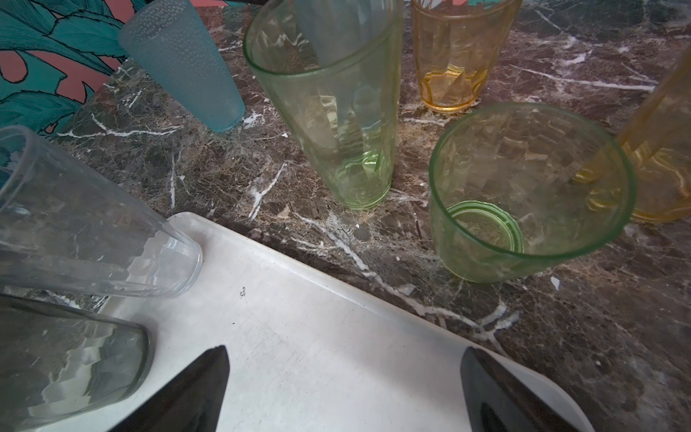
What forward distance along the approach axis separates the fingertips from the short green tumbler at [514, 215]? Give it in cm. Approximately 10.9cm.
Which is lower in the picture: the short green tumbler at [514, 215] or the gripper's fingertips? The gripper's fingertips are lower in the picture.
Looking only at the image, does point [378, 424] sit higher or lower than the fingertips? Point [378, 424] is lower in the image.
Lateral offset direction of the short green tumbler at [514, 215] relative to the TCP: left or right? Confirmed: right.
